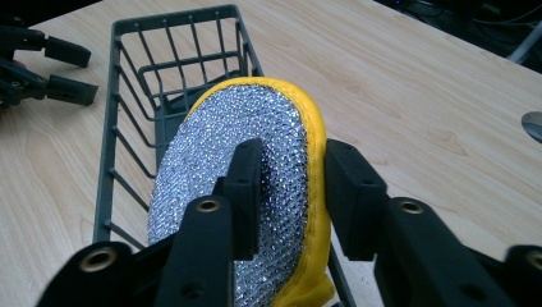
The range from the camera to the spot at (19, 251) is 8.1 inches.
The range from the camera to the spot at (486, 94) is 11.9 inches.
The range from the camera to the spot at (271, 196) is 3.6 inches.
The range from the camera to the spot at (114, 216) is 8.8 inches.
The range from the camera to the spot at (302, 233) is 3.3 inches.
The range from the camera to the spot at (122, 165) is 9.9 inches.
